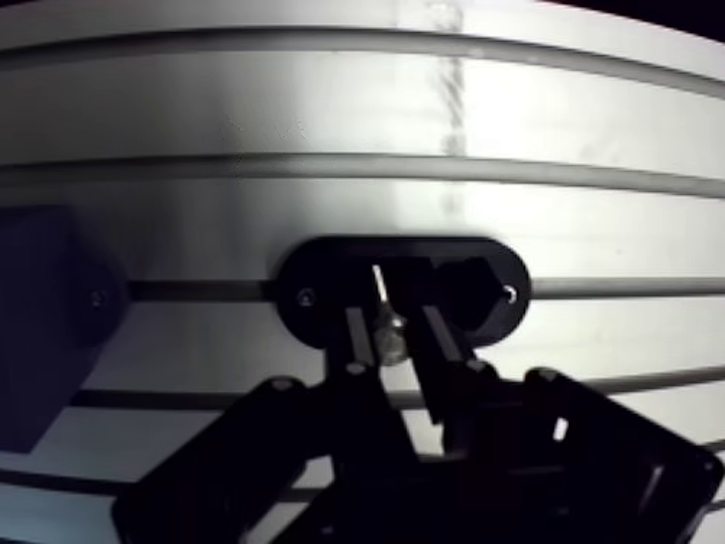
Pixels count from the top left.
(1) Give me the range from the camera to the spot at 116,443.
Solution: 0.229 meters.
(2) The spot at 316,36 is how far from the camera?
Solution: 0.204 meters.
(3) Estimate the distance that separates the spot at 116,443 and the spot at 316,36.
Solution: 0.198 meters.
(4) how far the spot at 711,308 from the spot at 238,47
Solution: 0.263 meters.
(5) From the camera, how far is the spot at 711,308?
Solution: 0.254 meters.
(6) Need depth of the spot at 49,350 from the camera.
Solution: 0.175 meters.
